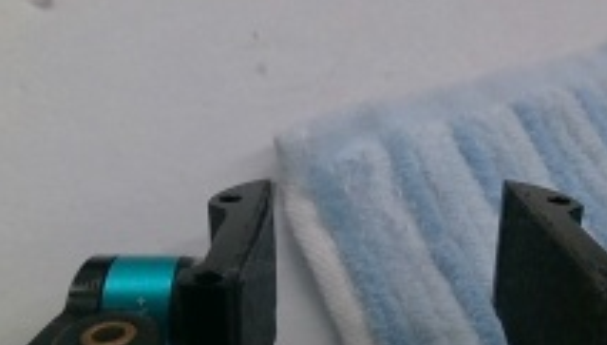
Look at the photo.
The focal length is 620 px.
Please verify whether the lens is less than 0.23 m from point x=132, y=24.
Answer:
yes
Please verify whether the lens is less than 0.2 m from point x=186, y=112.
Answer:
yes
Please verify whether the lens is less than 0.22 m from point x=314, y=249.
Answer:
yes
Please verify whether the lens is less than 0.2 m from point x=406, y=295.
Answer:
yes
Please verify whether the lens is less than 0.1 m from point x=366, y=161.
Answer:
no
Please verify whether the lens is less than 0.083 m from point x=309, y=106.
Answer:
no
